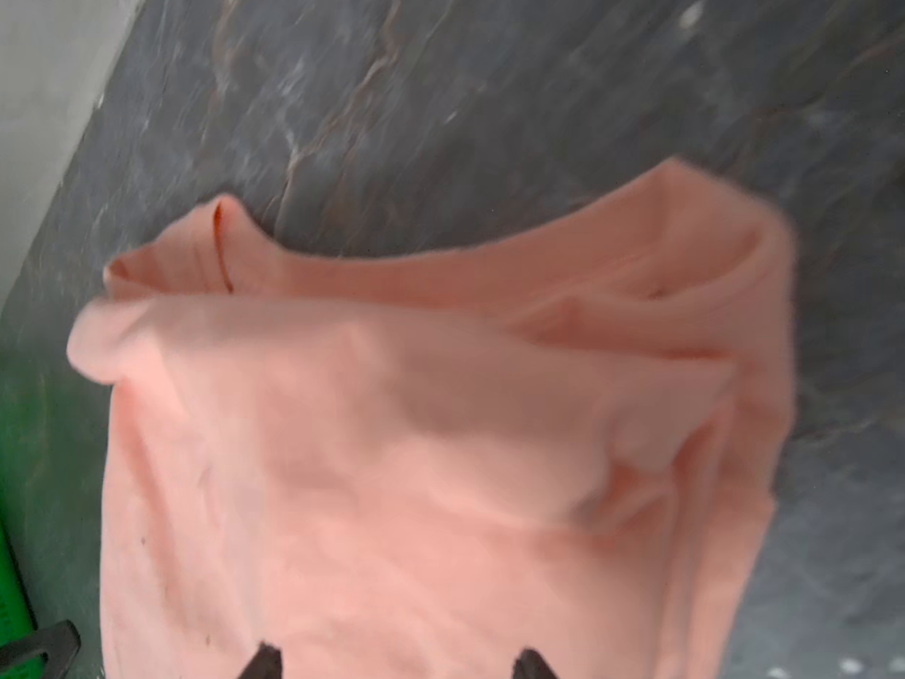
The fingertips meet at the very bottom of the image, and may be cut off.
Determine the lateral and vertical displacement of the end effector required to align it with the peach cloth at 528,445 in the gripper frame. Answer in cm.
2.8 centimeters to the right, 3.2 centimeters up
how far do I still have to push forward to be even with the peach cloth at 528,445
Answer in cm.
2.4 centimeters
